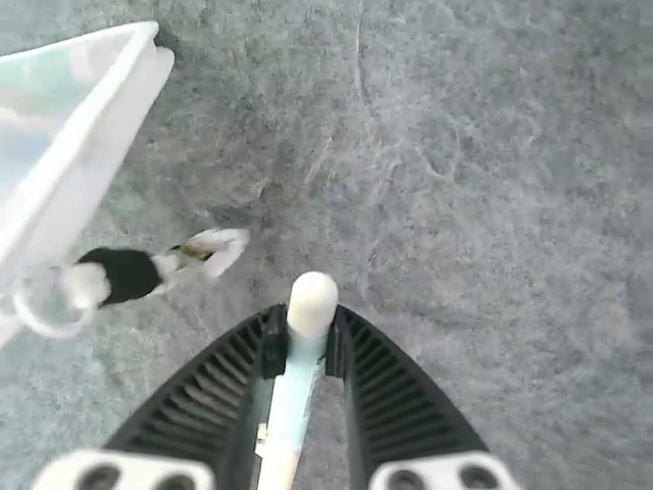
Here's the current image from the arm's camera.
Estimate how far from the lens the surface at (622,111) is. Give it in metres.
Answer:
0.227 m.
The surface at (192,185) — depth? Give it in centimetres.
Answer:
26.5 cm.
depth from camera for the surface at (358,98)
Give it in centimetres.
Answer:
24.4 cm.
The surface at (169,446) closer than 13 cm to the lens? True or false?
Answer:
True.
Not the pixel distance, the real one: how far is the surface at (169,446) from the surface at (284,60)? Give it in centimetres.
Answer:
21.4 cm.
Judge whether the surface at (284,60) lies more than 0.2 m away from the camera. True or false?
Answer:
True.
